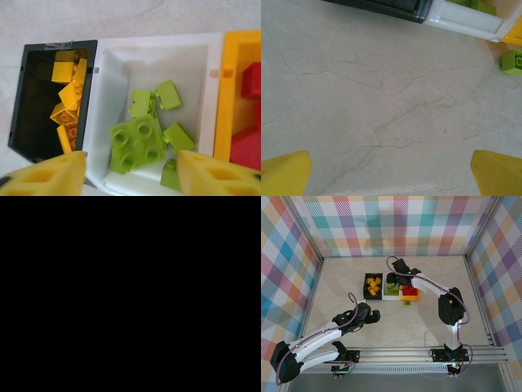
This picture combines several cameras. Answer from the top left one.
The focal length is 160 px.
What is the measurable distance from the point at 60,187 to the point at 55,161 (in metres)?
0.017

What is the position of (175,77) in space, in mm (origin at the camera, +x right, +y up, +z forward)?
(62, 28, 215)

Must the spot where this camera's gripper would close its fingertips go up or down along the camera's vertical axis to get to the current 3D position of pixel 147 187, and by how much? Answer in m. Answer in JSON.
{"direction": "down", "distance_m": 0.065}

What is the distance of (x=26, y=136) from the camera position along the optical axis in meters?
0.226

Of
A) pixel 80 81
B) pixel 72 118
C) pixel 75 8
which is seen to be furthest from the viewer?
pixel 75 8

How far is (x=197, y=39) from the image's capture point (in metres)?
0.137

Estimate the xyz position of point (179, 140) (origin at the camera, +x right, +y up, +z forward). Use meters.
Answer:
(0.056, -0.046, 0.175)

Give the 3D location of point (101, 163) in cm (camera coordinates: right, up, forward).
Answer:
(-3.2, -7.5, 18.6)

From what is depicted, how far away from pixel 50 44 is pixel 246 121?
9.87 inches

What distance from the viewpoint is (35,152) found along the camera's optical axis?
241 mm

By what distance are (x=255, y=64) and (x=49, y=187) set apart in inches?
7.53

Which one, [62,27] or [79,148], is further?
[62,27]

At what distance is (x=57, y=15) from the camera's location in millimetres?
315

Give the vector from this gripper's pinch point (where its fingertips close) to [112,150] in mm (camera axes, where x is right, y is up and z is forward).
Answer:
(-22, -32, 112)

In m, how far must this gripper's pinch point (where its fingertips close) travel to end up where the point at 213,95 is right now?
0.084

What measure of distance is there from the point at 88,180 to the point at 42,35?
293 millimetres

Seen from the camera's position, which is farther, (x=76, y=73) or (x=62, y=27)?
(x=62, y=27)

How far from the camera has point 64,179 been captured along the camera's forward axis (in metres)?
0.066

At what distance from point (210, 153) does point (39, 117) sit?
0.765 feet

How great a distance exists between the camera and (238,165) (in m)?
0.070

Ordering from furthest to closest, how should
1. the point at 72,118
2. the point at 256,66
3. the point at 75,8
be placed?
the point at 75,8 > the point at 72,118 > the point at 256,66

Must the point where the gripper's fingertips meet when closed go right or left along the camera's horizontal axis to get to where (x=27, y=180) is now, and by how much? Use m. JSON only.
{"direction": "left", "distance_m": 0.042}

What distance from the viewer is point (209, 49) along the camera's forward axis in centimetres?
13.3

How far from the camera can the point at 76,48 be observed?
186 mm

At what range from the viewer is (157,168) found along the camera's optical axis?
0.211 m

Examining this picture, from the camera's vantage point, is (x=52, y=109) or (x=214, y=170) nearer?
(x=214, y=170)

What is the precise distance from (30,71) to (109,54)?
126mm
